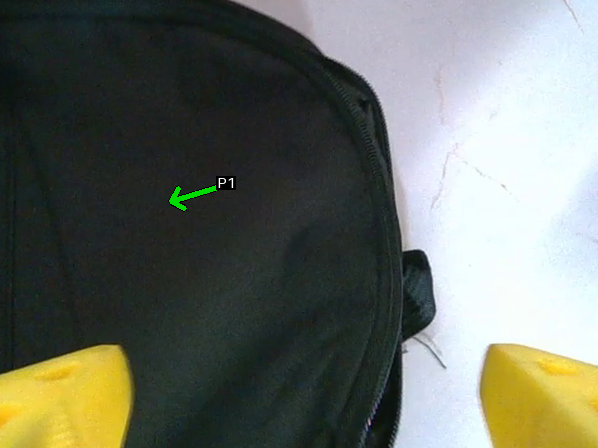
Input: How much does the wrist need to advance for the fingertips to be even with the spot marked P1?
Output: 0.122 meters
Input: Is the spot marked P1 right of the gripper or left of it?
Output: Left
